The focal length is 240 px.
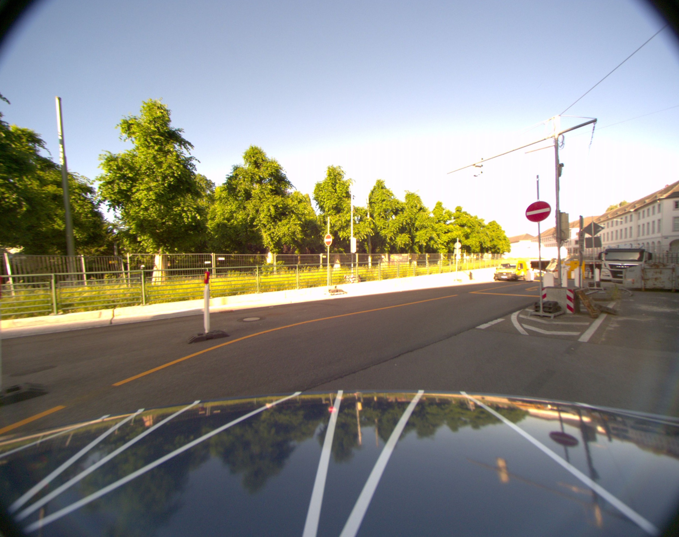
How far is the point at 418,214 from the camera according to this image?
101 ft

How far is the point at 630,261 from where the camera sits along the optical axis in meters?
20.8

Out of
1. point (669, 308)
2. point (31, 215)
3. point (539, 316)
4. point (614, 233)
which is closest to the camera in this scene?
point (539, 316)

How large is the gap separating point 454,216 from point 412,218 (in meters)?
16.0

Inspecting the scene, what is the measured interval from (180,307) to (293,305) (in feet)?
14.2

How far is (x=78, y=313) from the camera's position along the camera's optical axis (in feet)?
25.3

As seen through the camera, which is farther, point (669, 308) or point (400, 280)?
point (400, 280)

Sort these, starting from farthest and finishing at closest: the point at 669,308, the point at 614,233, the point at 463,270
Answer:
1. the point at 614,233
2. the point at 463,270
3. the point at 669,308

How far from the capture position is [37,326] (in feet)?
22.0

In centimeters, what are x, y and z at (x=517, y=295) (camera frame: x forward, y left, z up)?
(1351, -1001, -135)

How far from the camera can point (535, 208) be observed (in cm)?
675

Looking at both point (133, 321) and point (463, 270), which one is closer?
point (133, 321)

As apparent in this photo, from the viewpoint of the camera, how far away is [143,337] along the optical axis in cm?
625

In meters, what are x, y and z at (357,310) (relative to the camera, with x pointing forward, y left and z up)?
(9.44, -0.65, -1.54)

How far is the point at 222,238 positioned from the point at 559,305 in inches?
911

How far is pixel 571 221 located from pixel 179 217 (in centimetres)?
1722

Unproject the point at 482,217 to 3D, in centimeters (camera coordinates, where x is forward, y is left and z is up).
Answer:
(5082, -3026, 1135)

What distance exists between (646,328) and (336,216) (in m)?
20.0

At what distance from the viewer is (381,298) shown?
12.7 meters

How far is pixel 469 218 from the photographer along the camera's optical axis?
40180 millimetres

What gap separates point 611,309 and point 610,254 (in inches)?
827

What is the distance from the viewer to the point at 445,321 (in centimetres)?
718

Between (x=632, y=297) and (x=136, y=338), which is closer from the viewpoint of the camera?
(x=136, y=338)
